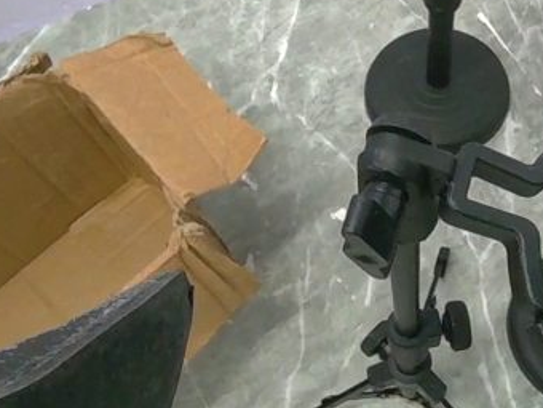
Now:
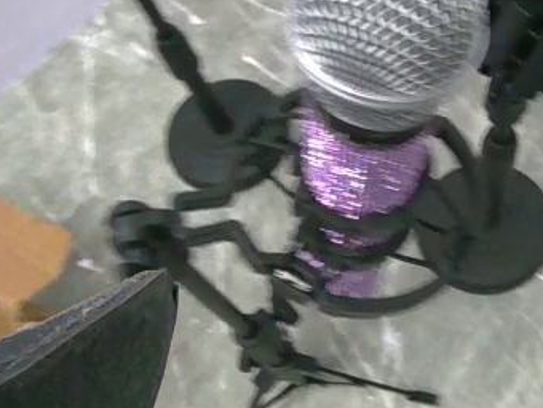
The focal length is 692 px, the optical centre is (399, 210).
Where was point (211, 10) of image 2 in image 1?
out of view
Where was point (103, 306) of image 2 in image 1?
on the gripper
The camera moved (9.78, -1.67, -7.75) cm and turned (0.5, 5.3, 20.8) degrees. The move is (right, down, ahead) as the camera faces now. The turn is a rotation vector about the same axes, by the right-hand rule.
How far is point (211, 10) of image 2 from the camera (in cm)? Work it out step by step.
Match in image 1: out of view, so can't triangulate
Depth by eye ≈ 67.1 cm
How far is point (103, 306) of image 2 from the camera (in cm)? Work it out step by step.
Match in image 1: it moves with the camera, so can't triangulate
Depth by eye ≈ 11.7 cm
